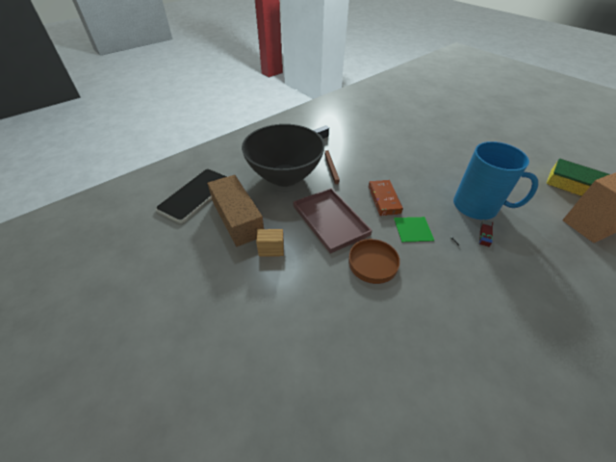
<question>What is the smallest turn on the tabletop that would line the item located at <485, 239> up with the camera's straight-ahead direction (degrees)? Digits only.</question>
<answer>22</answer>
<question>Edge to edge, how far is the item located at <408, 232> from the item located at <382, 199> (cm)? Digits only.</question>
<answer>0.9</answer>
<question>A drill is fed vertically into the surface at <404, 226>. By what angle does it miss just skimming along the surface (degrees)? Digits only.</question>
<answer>90</answer>
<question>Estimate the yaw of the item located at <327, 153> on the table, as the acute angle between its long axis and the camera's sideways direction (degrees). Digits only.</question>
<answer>81</answer>
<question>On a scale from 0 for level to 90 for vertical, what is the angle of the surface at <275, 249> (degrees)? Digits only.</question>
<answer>90</answer>
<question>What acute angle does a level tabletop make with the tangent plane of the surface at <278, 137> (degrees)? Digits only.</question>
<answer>65</answer>
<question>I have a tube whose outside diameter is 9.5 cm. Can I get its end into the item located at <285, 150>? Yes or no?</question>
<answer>Yes.</answer>
